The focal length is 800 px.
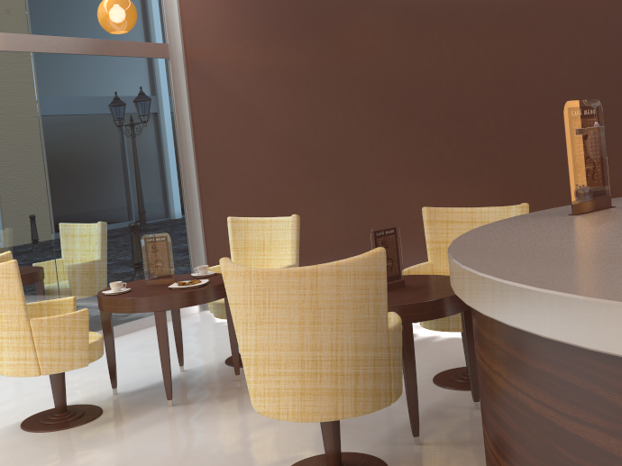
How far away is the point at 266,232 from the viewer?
605 cm

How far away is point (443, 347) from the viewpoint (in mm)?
5614

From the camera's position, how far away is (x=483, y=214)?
500 cm

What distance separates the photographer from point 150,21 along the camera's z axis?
24.5 ft

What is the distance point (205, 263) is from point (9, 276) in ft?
11.7

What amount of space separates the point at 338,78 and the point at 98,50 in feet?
7.09

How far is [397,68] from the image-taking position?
6.26 meters

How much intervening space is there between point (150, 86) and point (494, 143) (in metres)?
3.39

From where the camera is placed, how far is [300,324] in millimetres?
3175

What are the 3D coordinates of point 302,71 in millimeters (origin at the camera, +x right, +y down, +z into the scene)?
(-75, -1401, 6878)

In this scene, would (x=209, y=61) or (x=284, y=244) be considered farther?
(x=209, y=61)

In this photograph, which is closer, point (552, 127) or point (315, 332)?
point (315, 332)

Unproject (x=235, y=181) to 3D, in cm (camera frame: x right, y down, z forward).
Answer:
(-71, -49, 753)

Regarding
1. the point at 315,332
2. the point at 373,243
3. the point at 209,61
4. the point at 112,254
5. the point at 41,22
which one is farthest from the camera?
the point at 209,61

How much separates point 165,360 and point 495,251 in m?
3.05

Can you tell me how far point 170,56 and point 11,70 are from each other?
177 centimetres

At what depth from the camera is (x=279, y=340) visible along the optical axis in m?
3.22

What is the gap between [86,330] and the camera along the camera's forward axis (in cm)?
457

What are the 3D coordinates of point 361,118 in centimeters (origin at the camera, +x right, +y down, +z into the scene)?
(42, -94, 655)

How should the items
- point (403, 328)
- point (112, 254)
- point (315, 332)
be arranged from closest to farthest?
point (315, 332) → point (403, 328) → point (112, 254)

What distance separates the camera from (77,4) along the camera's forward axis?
22.3ft

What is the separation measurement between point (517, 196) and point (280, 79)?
2.46 metres

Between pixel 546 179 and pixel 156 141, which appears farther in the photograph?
pixel 156 141
